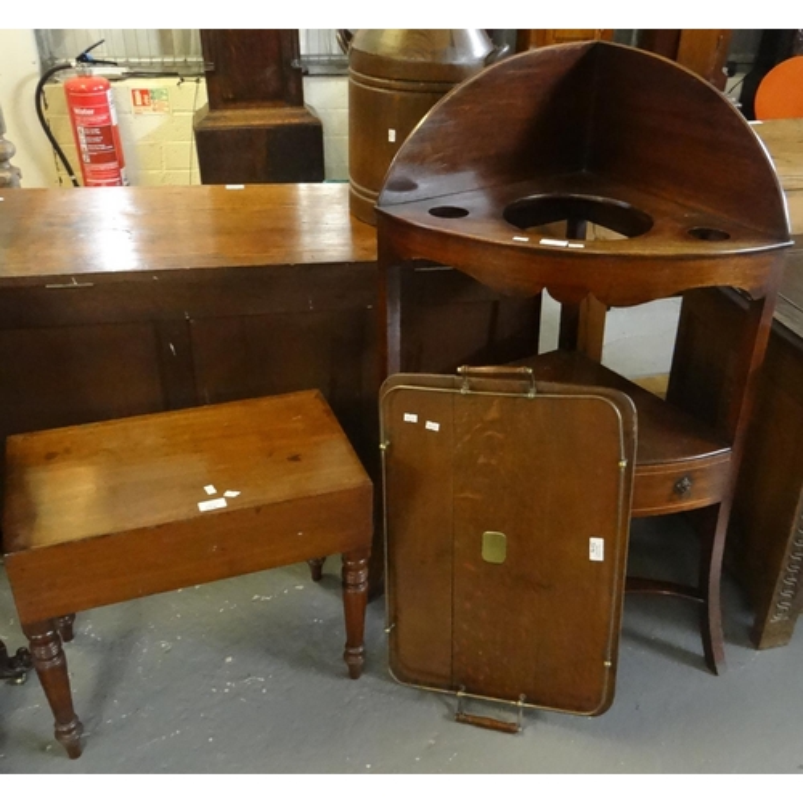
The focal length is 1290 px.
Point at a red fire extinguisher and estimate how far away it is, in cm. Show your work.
Position in the image: (95, 130)
Edges: (82, 76), (108, 185)
Apparent span = √((108 - 82)² + (185 - 76)²) = 112 px
Physical span ≈ 30.0 cm
Depth = focal length · physical span / apparent span = 1290 · 30.0 / 112 = 345.5 cm
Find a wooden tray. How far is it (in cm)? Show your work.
Position in the image: (506, 537)
Edges: (490, 370), (519, 704)
Apparent span = √((519 - 490)² + (704 - 370)²) = 335 px
Physical span ≈ 54.1 cm
Depth = focal length · physical span / apparent span = 1290 · 54.1 / 335 = 208.3 cm
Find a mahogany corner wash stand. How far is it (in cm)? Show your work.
Position in the image: (643, 244)
Edges: (503, 61), (720, 668)
Apparent span = √((720 - 503)² + (668 - 61)²) = 645 px
Physical span ≈ 103.5 cm
Depth = focal length · physical span / apparent span = 1290 · 103.5 / 645 = 207.0 cm
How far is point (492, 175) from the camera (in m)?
2.148
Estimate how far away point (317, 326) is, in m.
2.347
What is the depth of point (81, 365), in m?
2.294
